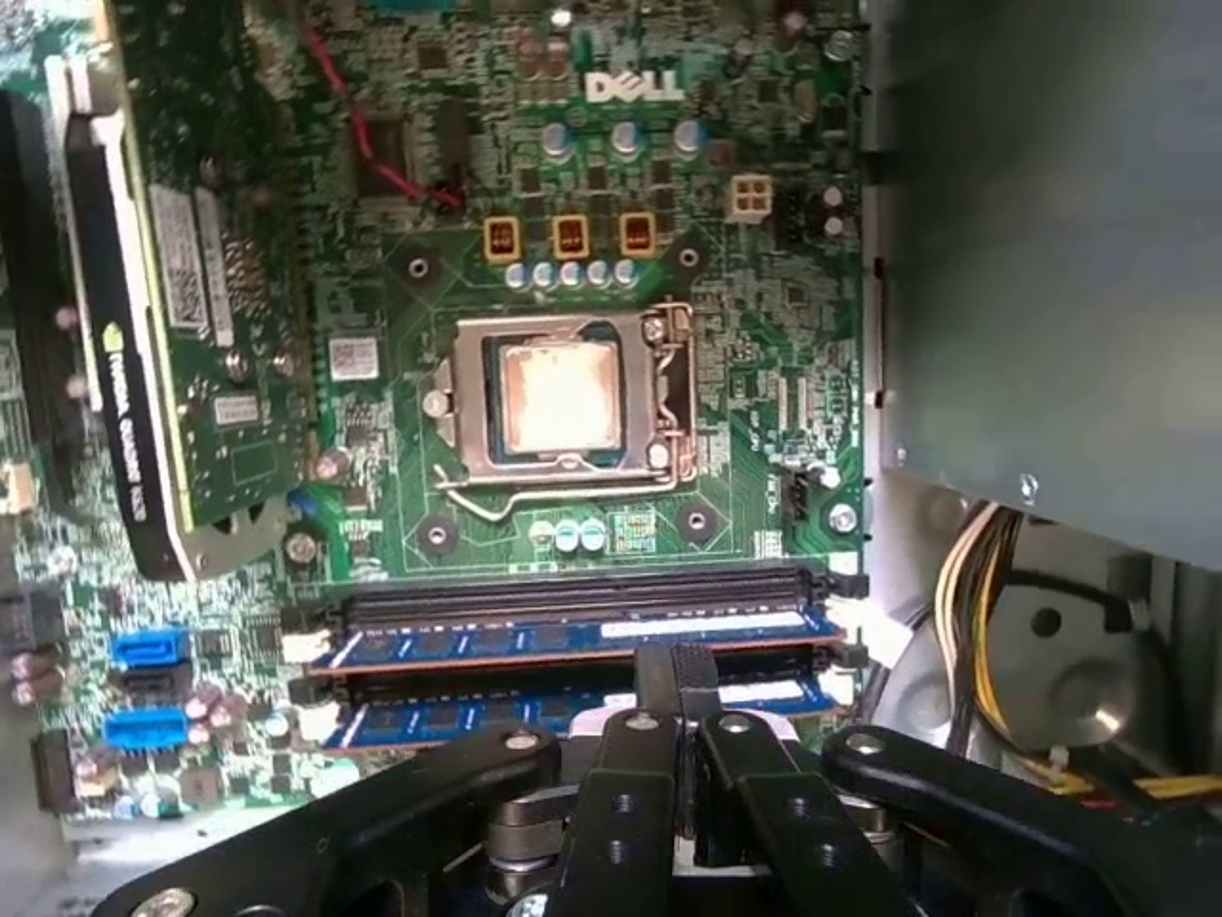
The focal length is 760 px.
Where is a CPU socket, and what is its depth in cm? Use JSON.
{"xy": [575, 402], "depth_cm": 21.0}
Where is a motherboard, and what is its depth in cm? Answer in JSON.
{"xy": [472, 335], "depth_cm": 20.7}
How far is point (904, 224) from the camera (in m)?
0.21
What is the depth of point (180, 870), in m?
0.08
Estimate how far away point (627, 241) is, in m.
0.20
